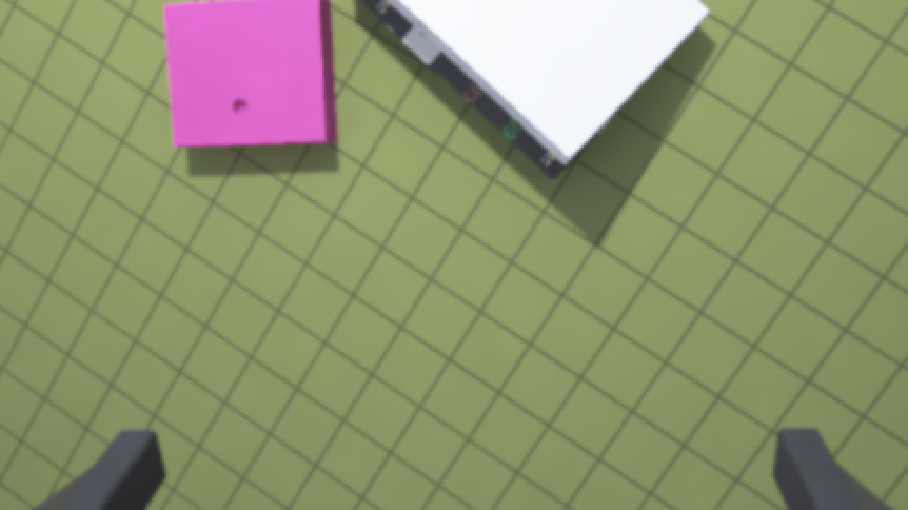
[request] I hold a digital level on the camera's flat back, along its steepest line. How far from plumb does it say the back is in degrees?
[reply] 76
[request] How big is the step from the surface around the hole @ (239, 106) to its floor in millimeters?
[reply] 4
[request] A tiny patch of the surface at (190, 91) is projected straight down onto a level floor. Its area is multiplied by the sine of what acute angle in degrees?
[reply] 90
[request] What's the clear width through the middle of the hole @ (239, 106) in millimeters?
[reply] 8
